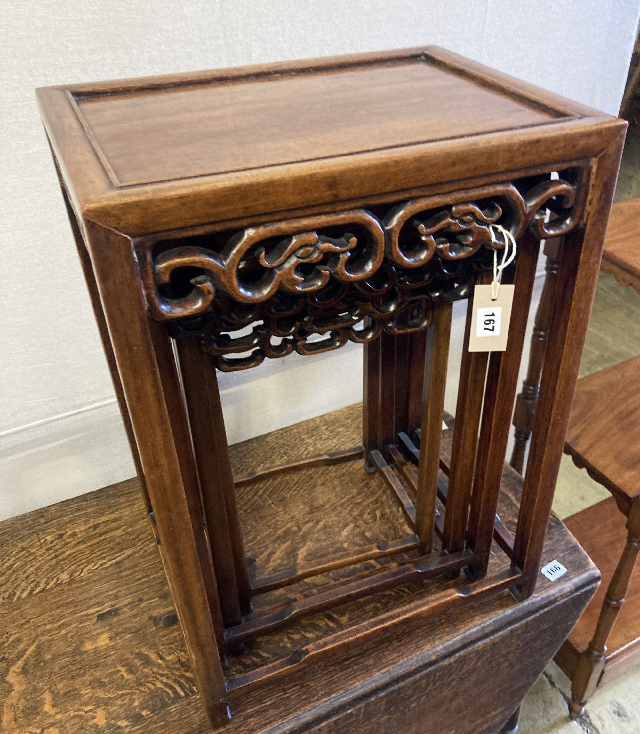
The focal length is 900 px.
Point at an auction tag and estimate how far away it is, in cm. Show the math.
Pixel: (490, 318)
Edges: (484, 351), (500, 285)
Size in the image = sqrt((500 - 484)**2 + (351 - 285)**2) = 68 px
Physical size ~ 6.0 cm
Depth = focal length * physical size / size in the image = 900 * 6.0 / 68 = 79.4 cm
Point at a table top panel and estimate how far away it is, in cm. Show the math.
Pixel: (305, 139)
Edges: (54, 156), (622, 121)
Size in the image = sqrt((622 - 54)**2 + (156 - 121)**2) = 569 px
Physical size ~ 45.9 cm
Depth = focal length * physical size / size in the image = 900 * 45.9 / 569 = 72.6 cm
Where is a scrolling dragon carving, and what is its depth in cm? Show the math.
Pixel: (341, 269)
Edges: (154, 317), (580, 207)
Size in the image = sqrt((580 - 154)**2 + (317 - 207)**2) = 440 px
Physical size ~ 35.5 cm
Depth = focal length * physical size / size in the image = 900 * 35.5 / 440 = 72.6 cm
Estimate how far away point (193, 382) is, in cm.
78.2
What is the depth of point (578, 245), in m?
0.765
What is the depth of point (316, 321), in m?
0.774
